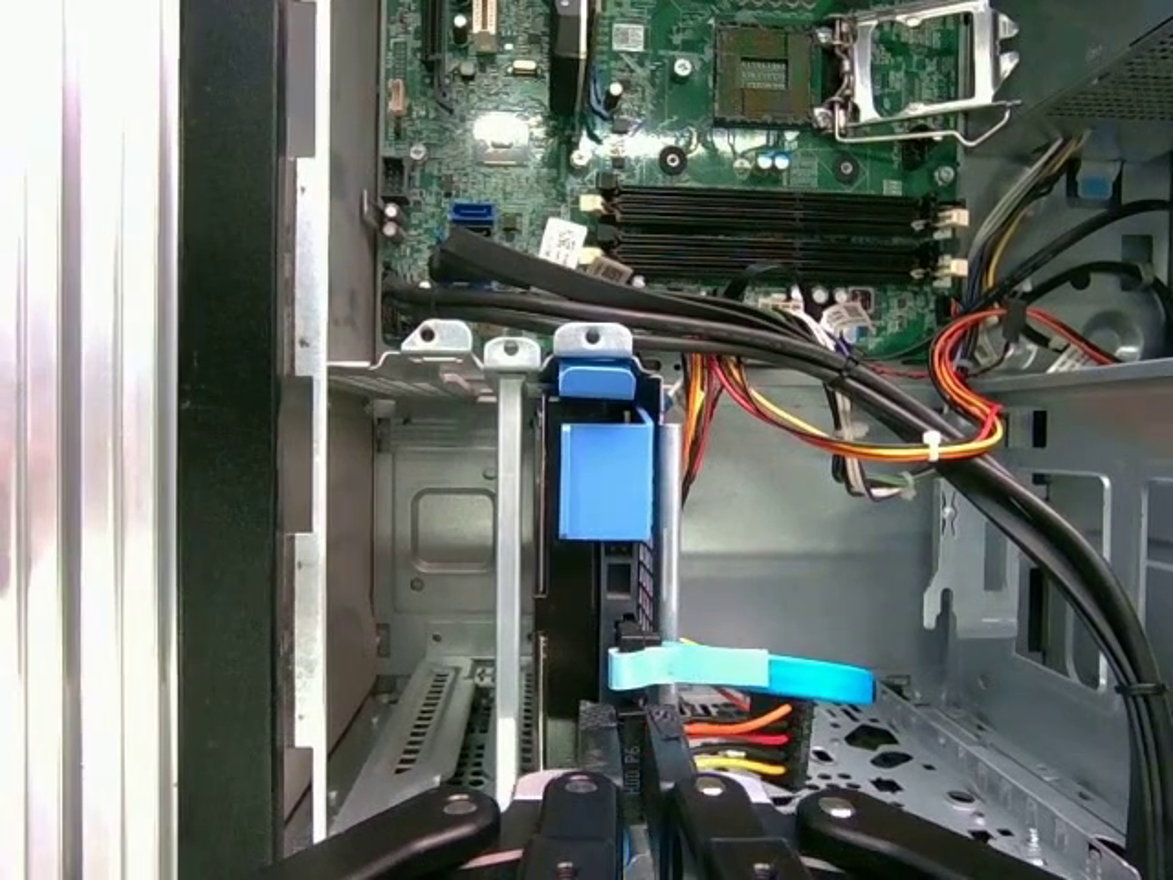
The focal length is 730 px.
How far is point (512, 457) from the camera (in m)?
0.164
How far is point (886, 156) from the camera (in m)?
0.308
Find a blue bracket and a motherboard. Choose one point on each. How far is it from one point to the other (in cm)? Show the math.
Blue bracket: pixel (669, 664), depth ≈ 17.3 cm
Motherboard: pixel (646, 123), depth ≈ 30.1 cm
Gap in the image plane ≈ 18.7 cm
Depth gap = 30.1 - 17.3 = 12.8 cm
Distance = √(gap in the image plane² + depth gap²) = √(18.7² + 12.8²) = 22.7 cm
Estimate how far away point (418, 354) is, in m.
0.159
